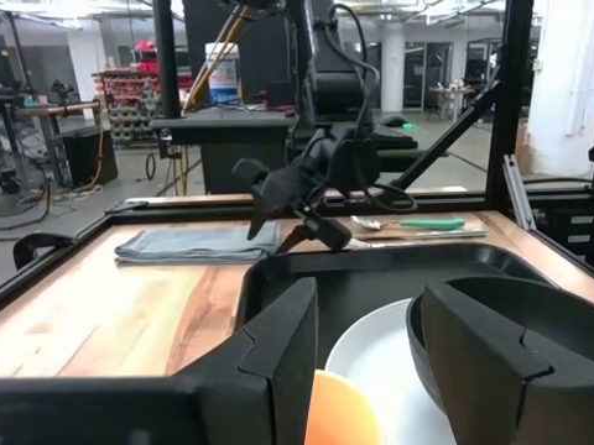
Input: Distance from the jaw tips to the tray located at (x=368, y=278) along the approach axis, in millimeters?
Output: Something like 383 mm.
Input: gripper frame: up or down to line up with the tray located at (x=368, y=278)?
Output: Go down.
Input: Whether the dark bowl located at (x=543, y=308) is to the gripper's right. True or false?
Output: True.
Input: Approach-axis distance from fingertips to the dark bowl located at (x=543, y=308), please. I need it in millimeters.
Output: Around 195 mm to go.
